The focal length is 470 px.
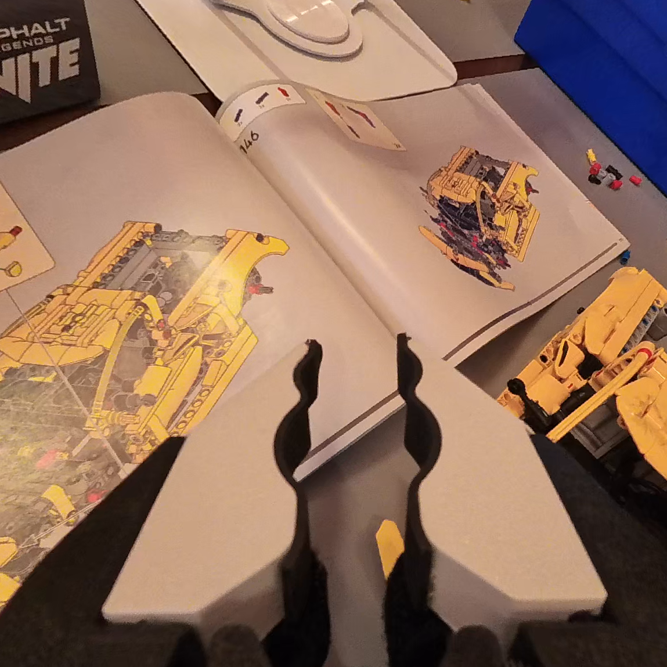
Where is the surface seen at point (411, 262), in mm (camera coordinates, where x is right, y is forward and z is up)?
(42, 242, 34)

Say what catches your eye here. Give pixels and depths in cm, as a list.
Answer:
- instruction booklet [145,215]: 22.1 cm

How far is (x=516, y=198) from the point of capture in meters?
0.352

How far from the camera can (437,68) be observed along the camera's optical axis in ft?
1.340

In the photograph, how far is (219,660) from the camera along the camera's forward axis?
0.180 feet

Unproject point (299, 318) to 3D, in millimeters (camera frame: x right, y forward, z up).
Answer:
(-13, 211, 4)

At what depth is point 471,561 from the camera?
0.211 ft

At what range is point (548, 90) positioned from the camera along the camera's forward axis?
18.20 inches

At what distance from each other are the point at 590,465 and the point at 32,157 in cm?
28.2

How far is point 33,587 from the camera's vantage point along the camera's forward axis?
0.213 ft

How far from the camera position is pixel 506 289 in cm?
27.5

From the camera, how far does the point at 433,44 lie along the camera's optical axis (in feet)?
1.401

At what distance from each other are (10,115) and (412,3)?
0.367 metres
